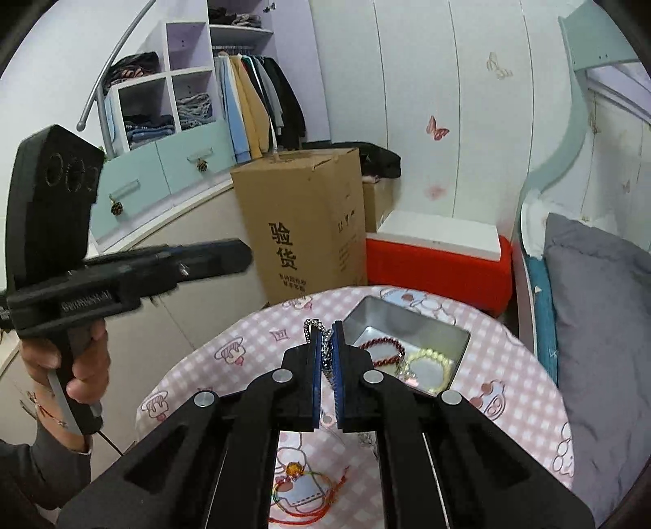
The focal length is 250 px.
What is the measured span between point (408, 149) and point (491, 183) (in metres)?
0.485

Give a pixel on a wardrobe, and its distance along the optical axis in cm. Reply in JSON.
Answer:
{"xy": [195, 101], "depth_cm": 84.7}

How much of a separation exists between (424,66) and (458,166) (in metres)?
0.551

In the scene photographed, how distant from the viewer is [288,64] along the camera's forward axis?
1.094m

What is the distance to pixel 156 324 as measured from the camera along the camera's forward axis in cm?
79.4

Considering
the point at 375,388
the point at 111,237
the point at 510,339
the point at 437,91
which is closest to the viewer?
the point at 375,388

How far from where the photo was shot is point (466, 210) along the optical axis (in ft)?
3.954

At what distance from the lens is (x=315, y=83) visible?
44.91 inches

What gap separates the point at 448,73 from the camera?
83.8 centimetres

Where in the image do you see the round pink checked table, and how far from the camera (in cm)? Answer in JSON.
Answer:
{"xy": [508, 407], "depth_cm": 20.6}

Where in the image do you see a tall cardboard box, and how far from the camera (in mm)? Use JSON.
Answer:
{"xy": [305, 227], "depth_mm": 902}

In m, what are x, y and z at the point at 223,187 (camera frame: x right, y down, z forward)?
(-0.430, -0.327, 0.972)

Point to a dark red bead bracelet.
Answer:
(382, 350)

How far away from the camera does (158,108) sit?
0.761 meters

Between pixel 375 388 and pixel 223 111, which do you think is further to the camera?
pixel 223 111

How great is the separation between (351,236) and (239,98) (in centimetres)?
81.6

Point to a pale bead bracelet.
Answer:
(427, 366)

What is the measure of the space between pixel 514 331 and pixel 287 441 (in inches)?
49.60

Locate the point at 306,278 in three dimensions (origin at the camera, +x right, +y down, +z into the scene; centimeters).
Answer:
(-7.6, 6.0, 106.1)

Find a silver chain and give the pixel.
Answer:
(327,348)

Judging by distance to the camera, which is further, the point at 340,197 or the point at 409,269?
the point at 409,269

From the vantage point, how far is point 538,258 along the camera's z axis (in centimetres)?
78.9

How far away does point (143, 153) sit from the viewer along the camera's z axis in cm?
68.9
